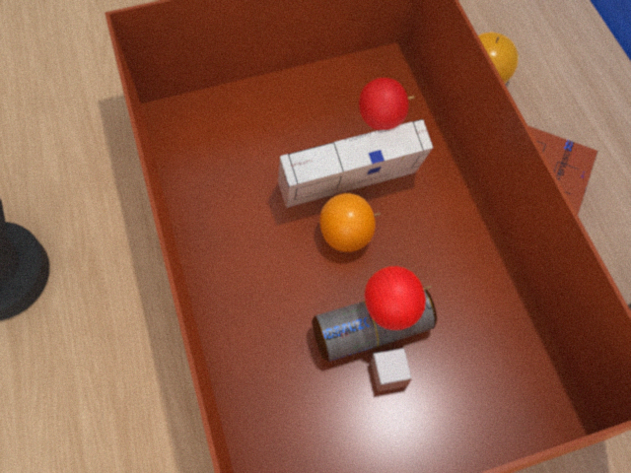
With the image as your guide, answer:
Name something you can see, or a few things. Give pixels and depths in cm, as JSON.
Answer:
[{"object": "cube", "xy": [390, 370], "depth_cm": 72.2}, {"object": "box", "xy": [353, 163], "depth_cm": 77.4}]

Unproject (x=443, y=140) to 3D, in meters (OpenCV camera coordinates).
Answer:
(0.172, -0.130, 0.897)

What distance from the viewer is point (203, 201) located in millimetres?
850

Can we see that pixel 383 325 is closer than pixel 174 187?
Yes

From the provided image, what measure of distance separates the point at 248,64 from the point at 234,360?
408mm

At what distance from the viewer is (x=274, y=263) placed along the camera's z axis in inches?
32.02

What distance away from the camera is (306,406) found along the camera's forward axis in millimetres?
738

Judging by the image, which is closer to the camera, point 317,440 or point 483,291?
point 317,440

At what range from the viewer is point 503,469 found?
1.810 ft

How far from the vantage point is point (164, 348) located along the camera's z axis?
30.22 inches

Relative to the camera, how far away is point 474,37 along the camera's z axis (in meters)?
0.760

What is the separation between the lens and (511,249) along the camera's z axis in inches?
32.24

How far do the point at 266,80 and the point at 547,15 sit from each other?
43.9 centimetres

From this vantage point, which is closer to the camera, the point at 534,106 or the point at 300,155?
the point at 300,155

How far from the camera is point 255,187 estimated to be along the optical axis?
33.87 inches

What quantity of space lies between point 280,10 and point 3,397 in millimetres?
566

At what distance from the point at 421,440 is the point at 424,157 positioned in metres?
0.333

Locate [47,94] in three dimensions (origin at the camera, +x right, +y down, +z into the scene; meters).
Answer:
(-0.372, -0.198, 0.925)
